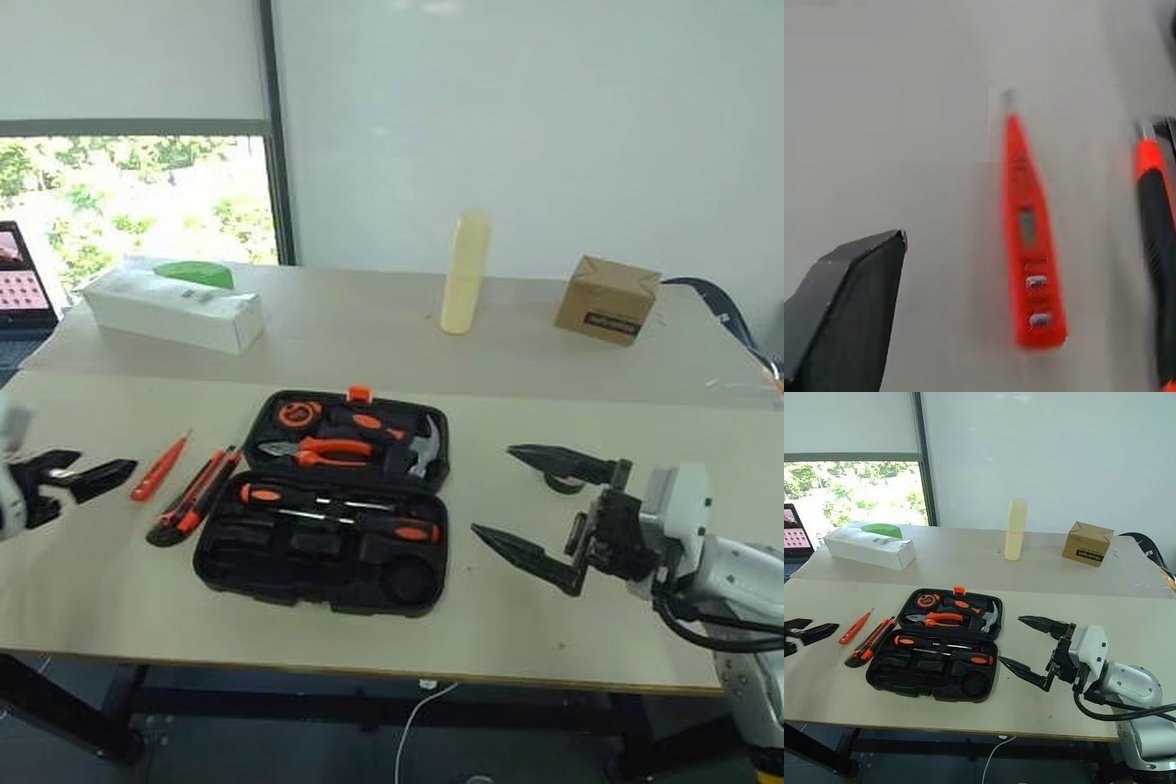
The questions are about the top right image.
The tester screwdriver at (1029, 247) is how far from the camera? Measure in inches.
6.4 inches
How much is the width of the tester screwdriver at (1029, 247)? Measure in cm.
1.5 centimeters
